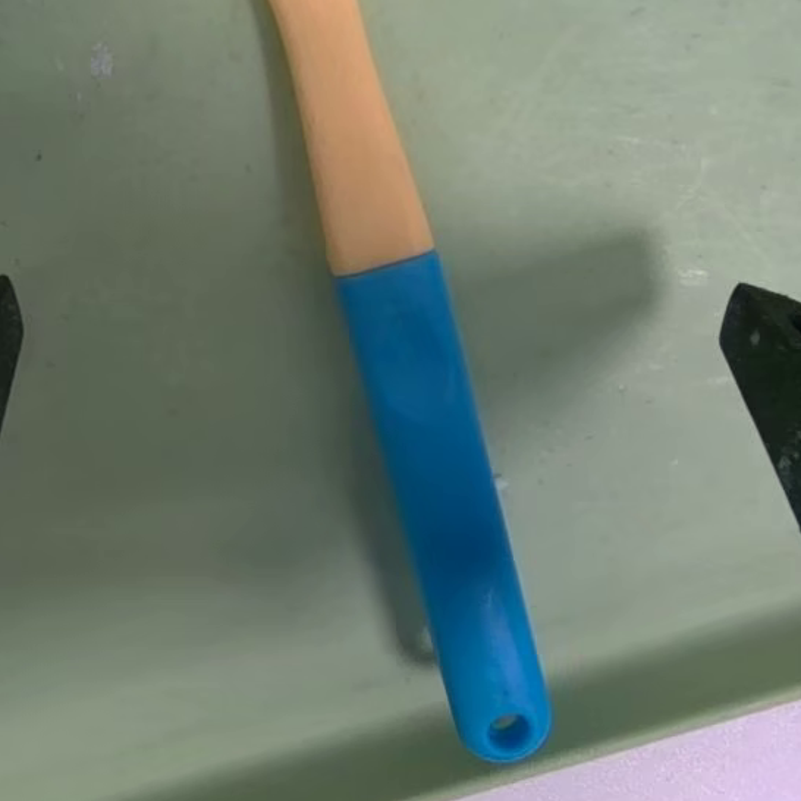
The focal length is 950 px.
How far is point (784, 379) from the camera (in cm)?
10.7
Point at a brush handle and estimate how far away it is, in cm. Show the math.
Location: (402, 332)
Endpoints: (402, 524), (497, 499)
Size in pixels = sqrt((497 - 402)^2 + (524 - 499)^2) = 98 px
Physical size: about 1.3 cm
Depth = focal length * physical size / size in pixels = 950 * 1.3 / 98 = 12.6 cm
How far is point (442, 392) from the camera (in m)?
0.126
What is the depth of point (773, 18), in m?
0.131
